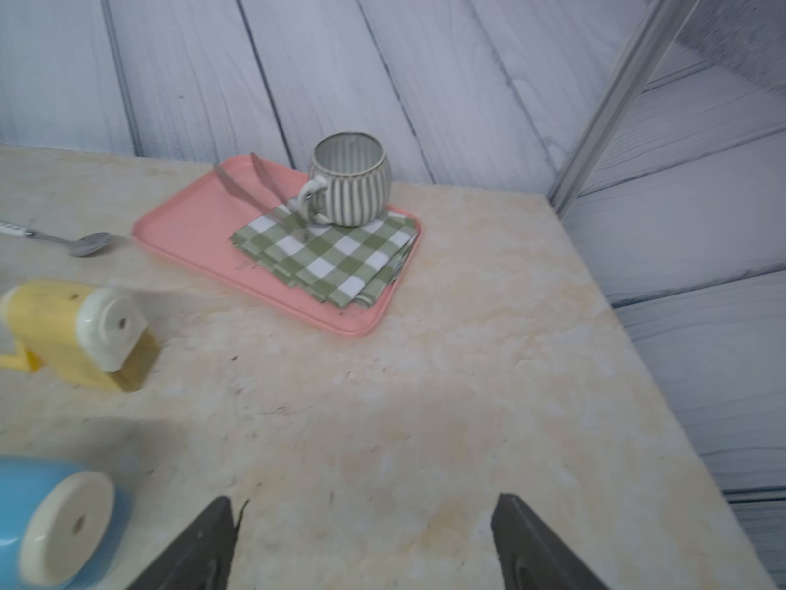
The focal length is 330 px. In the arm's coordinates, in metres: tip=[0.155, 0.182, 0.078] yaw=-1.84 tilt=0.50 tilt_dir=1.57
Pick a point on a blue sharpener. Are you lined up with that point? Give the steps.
Blue sharpener: pixel (0, 520)
Spot straight below the gripper: (543, 148)
Gap right in the picture ≈ -0.169 m
Gap up in the picture ≈ -0.074 m
Picture right, in the arm's axes = (cos(yaw), sin(yaw)) = (cos(-1.84), sin(-1.84)) = (-0.266, -0.964)
Picture up, in the arm's axes = (-sin(yaw), cos(yaw)) = (0.964, -0.266)
Move = gap right · picture right + gap up · picture up = -0.169 · (-0.266, -0.964) + (-0.074) · (0.964, -0.266) = (-0.026, 0.183) m
Target = tip + move = (0.155, 0.182) + (-0.026, 0.183) = (0.129, 0.365) m
Distance to move = √((-0.026)² + 0.183²) = 0.185 m
Lined up (within 0.02 m)? 0.185 ≥ 0.02, so no
